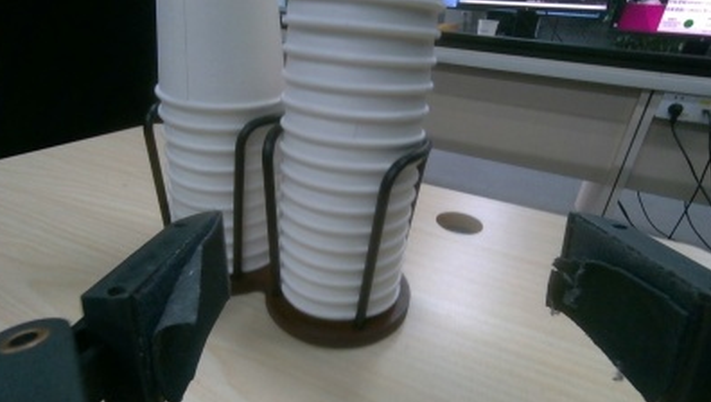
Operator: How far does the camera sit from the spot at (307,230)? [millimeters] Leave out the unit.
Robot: 232
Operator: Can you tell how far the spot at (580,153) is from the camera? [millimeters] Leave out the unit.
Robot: 1471
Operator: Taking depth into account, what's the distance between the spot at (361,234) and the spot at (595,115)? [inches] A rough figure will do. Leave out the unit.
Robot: 59
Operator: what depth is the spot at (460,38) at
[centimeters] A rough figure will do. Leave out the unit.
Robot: 105
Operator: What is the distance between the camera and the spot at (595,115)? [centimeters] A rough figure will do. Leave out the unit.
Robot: 140
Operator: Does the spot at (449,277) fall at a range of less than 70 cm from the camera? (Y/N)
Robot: Y
